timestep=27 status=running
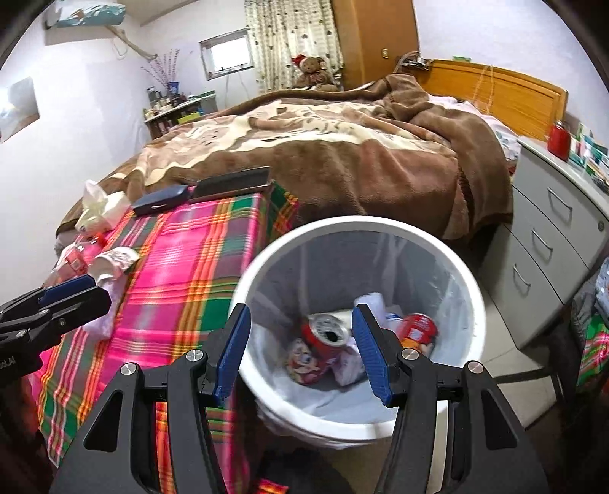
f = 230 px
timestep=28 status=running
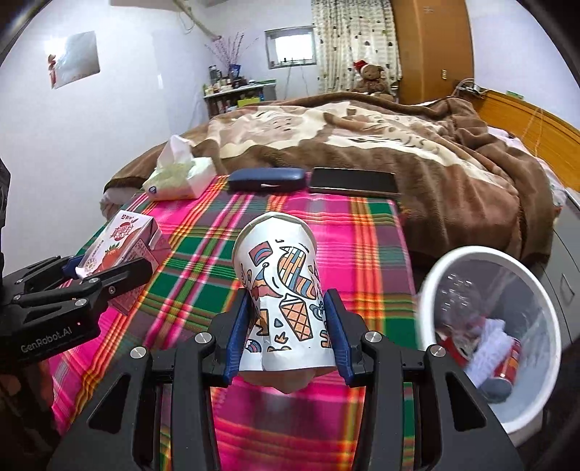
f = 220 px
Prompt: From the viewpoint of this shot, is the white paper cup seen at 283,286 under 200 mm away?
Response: Yes

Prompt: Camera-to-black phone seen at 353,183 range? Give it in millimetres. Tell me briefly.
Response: Close to 358 mm.

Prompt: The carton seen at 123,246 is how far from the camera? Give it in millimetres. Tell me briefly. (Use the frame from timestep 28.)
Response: It's roughly 129 mm from the lens.

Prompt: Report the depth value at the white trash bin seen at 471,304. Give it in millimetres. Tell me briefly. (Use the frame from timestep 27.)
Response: Maybe 173 mm.

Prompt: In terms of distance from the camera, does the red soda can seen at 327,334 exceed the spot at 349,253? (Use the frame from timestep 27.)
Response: No

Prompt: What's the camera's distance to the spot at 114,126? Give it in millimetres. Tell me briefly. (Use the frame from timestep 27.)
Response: Maybe 1405 mm.

